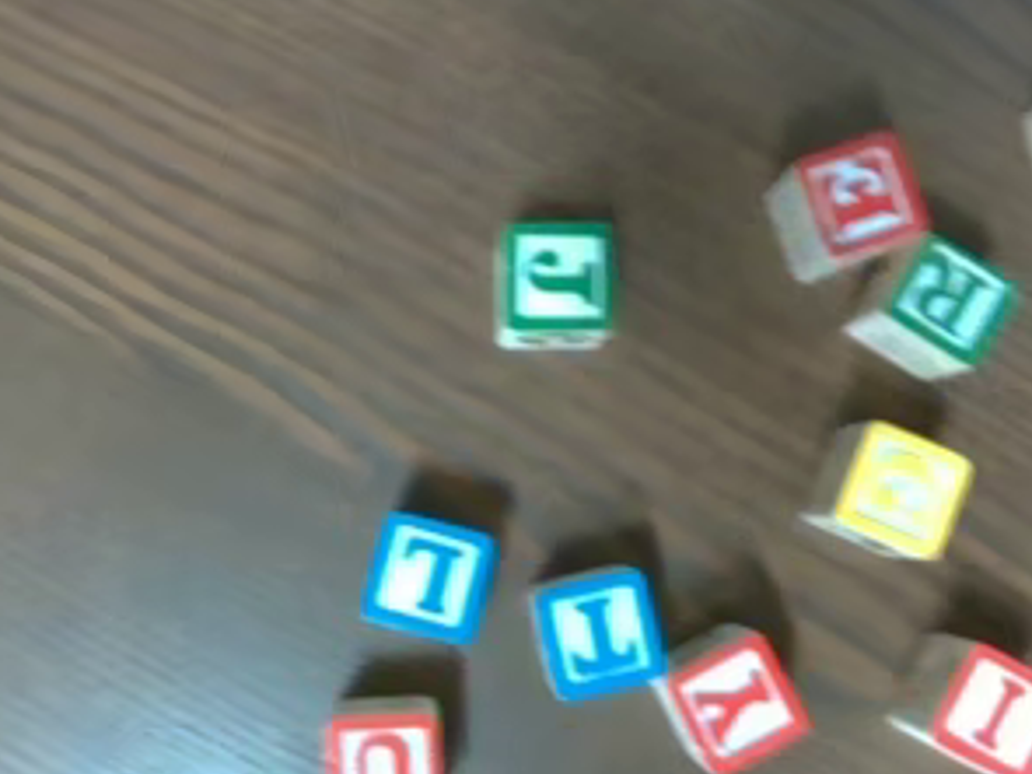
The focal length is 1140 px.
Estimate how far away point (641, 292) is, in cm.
34.4
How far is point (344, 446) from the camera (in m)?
0.34
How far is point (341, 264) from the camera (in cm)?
34.4
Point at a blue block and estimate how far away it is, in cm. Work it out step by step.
Position in the image: (603, 656)
Opposite edges: (585, 577), (612, 693)
Apparent size = √((612 - 585)² + (693 - 577)²) = 119 px
Physical size ≈ 3.2 cm
Depth = focal length · physical size / apparent size = 1140 · 3.2 / 119 = 30.7 cm
